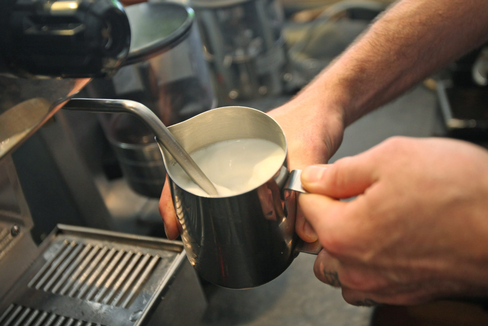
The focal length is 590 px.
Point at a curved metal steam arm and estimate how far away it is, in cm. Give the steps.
Position in the image: (153, 126)
Endpoints: (73, 98), (216, 192)
Span in the image = sqrt((216 - 73)^2 + (192 - 98)^2) = 171 px
Actual span ≈ 11.8 cm
Depth = focal length * actual span / span in the image = 590 * 11.8 / 171 = 40.7 cm
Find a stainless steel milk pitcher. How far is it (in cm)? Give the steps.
Position in the image: (240, 217)
Endpoints: (220, 108), (252, 286)
Span in the image = sqrt((252 - 220)^2 + (286 - 108)^2) = 181 px
Actual span ≈ 12.6 cm
Depth = focal length * actual span / span in the image = 590 * 12.6 / 181 = 41.1 cm
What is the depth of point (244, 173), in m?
0.44
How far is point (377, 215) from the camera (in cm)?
36.0
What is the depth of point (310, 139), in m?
0.50
